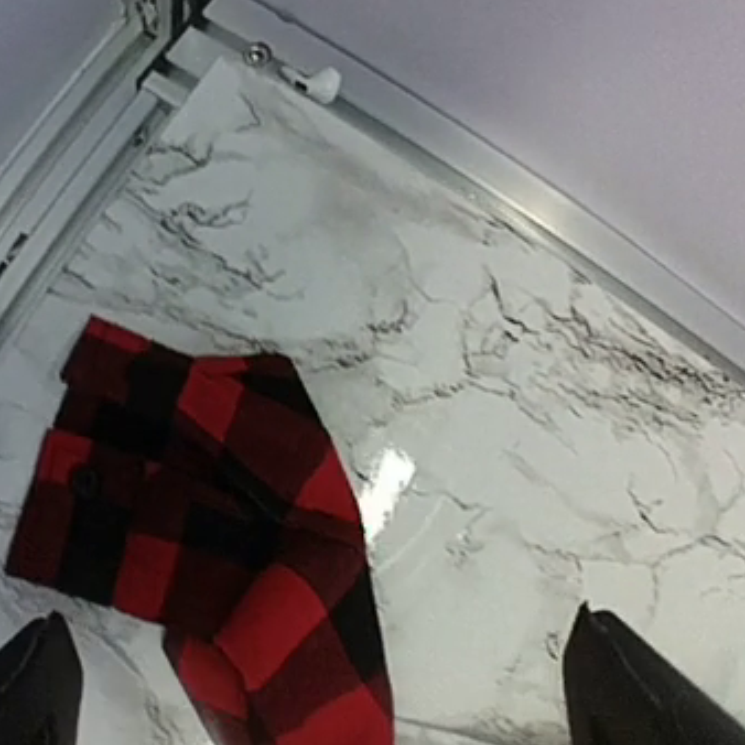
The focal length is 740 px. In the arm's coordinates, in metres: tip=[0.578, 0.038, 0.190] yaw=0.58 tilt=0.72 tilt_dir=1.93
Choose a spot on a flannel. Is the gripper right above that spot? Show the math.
Flannel: pixel (192, 503)
Where the gripper would land: (234, 547)
Gap right in the picture ~ -0.016 m
Gap up in the picture ~ 0.016 m
Picture right, in the arm's axes = (cos(yaw), sin(yaw)) = (cos(0.58), sin(0.58)) = (0.836, 0.548)
Picture up, in the arm's axes = (-sin(yaw), cos(yaw)) = (-0.548, 0.836)
Move = gap right * picture right + gap up * picture up = -0.016 * (0.836, 0.548) + 0.016 * (-0.548, 0.836) = (-0.022, 0.005) m
New position = tip + move = (0.578, 0.038) + (-0.022, 0.005) = (0.556, 0.043) m
Distance to move = sqrt((-0.022)**2 + 0.005**2) = 0.023 m
Lined up (within 0.02 m)? 0.023 >= 0.02, so no
